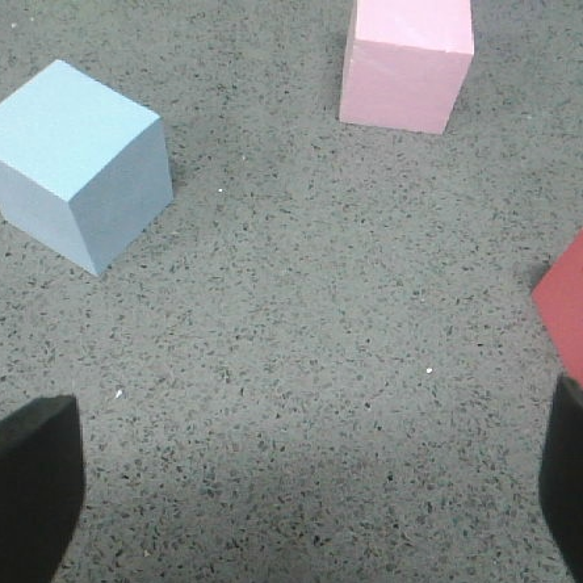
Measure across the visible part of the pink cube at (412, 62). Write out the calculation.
True size ≈ 6.4 cm
Endpoints: (346, 54), (467, 69)
Apparent size = √((467 - 346)² + (69 - 54)²) = 122 px
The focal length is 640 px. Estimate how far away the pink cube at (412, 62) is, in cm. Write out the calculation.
Distance from the camera = focal length × true size / apparent size = 640 × 6.4 / 122 = 33.6 cm
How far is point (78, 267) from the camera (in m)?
0.316
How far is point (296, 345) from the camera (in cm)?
30.5
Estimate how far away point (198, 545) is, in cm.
25.8
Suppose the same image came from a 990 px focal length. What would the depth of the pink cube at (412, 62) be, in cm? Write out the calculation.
Distance from the camera = focal length × true size / apparent size = 990 × 6.4 / 122 = 51.9 cm
